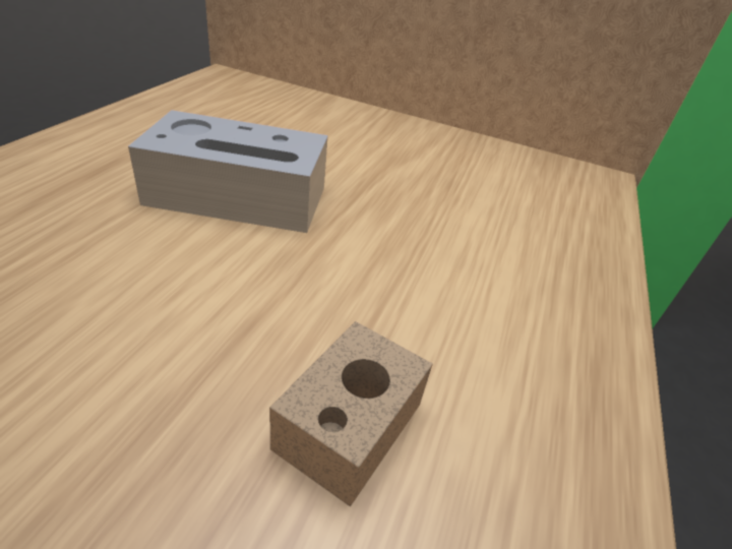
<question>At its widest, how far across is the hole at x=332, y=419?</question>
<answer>About 1.8 cm</answer>
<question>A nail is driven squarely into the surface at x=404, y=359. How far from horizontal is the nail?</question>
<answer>About 90 deg</answer>
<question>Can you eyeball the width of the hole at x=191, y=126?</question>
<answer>About 4.2 cm</answer>
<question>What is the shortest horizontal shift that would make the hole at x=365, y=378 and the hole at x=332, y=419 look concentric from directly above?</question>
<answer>About 3.8 cm</answer>
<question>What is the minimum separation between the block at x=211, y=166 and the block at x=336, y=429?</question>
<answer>About 18.1 cm</answer>
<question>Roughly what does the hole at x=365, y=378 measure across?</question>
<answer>About 3.2 cm</answer>
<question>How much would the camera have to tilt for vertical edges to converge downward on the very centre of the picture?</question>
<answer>About 51 deg</answer>
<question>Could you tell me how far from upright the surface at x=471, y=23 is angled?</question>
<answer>About 0 deg</answer>
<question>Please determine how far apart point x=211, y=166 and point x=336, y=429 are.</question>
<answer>About 30.2 cm</answer>
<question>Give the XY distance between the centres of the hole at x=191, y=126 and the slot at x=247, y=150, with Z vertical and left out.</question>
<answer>About 8.0 cm</answer>
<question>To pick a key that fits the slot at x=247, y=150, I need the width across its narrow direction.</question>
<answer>About 2.4 cm</answer>
